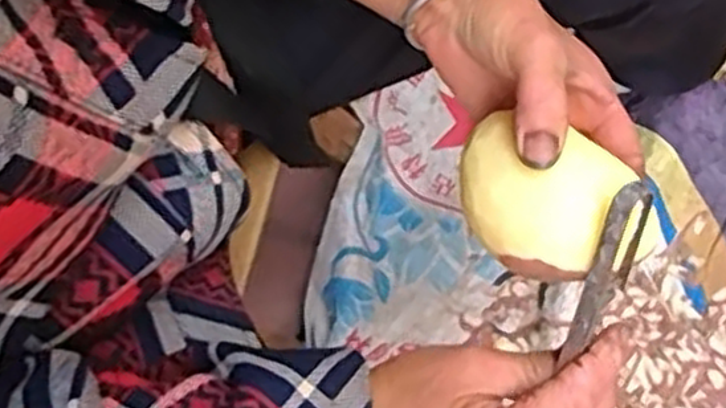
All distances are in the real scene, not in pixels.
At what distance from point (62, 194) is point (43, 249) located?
0.035m

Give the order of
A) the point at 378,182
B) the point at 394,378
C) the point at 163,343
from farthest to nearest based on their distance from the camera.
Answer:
1. the point at 378,182
2. the point at 163,343
3. the point at 394,378

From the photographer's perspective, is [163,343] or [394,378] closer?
[394,378]

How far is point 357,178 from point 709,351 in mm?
347

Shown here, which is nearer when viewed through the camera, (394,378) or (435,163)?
(394,378)

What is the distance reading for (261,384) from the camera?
0.396 metres

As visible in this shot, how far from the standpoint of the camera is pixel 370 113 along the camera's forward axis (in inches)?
32.17

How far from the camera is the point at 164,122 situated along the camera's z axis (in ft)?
1.045

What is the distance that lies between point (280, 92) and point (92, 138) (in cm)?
23.5

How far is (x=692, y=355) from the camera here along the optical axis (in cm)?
76.7

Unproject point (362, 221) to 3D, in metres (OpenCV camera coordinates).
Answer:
(0.001, 0.014, 0.763)

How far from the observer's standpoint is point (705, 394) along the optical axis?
75.4 cm

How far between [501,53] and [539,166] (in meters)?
0.055

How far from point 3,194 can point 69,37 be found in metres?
0.051

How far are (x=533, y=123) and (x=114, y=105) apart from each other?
0.168m

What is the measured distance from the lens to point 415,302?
777 millimetres

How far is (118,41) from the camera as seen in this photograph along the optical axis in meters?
0.297

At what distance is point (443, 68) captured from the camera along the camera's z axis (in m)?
0.440

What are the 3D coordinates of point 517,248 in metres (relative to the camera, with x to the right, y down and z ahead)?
(0.066, 0.019, 0.380)

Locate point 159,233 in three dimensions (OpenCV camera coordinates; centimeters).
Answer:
(-8.6, 1.2, 40.9)

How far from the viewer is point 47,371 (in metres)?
0.397

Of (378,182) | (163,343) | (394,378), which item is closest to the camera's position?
(394,378)
